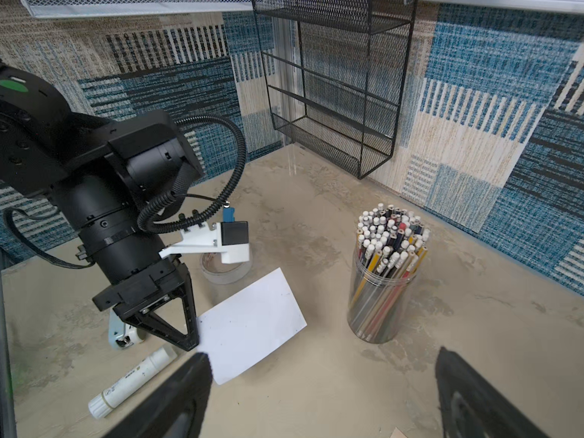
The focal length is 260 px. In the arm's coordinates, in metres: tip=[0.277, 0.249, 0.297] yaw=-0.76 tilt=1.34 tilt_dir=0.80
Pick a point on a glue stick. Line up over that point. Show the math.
Glue stick: at (133, 381)
Where the gripper would land: below the picture
Gap right in the picture ≈ -0.239 m
Gap up in the picture ≈ 0.092 m
Picture right, in the arm's axes = (cos(yaw), sin(yaw)) = (cos(-0.76), sin(-0.76)) = (0.725, -0.689)
Picture up, in the arm's axes = (-sin(yaw), cos(yaw)) = (0.689, 0.725)
Move = gap right × picture right + gap up × picture up = -0.239 × (0.725, -0.689) + 0.092 × (0.689, 0.725) = (-0.110, 0.231) m
Goal = tip + move = (0.277, 0.249) + (-0.110, 0.231) = (0.167, 0.480) m
Distance to move = √((-0.110)² + 0.231²) = 0.256 m
Lined up to begin with (within 0.02 m)? 0.256 ≥ 0.02, so no
